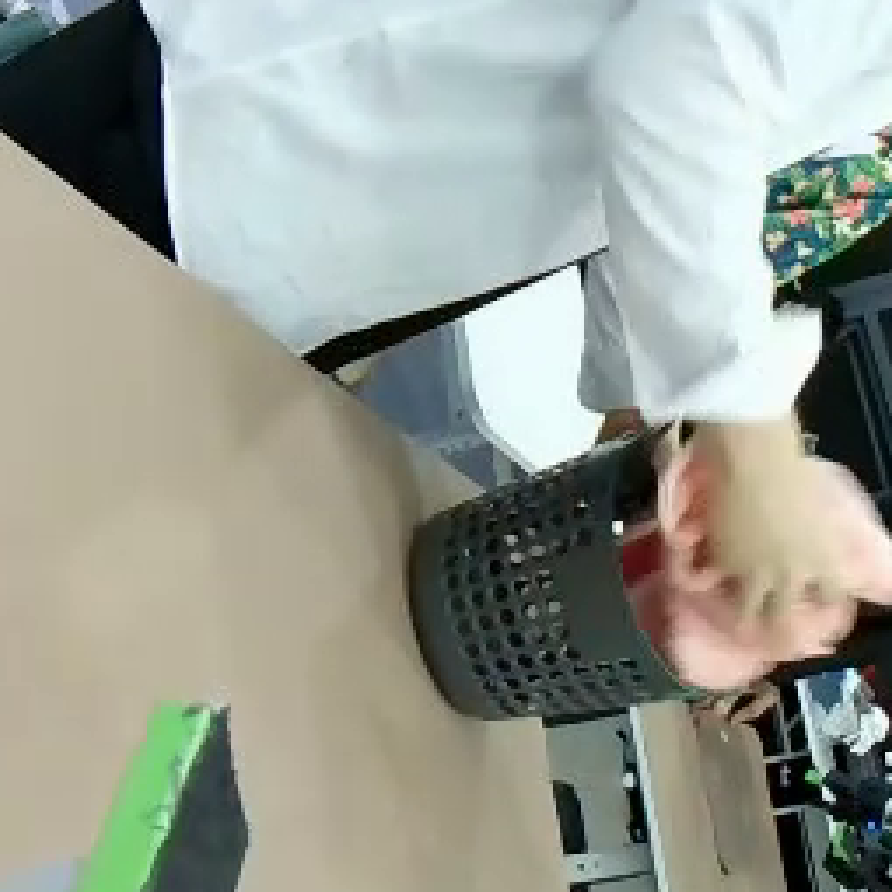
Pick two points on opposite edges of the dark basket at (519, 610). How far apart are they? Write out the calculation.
Actual size ≈ 20.4 cm
Opposite edges: (524, 480), (561, 718)
Size in the image = sqrt((561 - 524)^2 + (718 - 480)^2) = 241 px
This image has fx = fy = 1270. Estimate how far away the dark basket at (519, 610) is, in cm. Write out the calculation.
Distance = focal length * actual size / size in the image = 1270 * 20.4 / 241 = 107.5 cm
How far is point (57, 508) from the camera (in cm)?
63.1
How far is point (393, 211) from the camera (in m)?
0.89
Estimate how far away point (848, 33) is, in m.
0.78
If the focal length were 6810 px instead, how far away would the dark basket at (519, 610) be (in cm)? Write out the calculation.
Distance = focal length * actual size / size in the image = 6810 * 20.4 / 241 = 576.4 cm
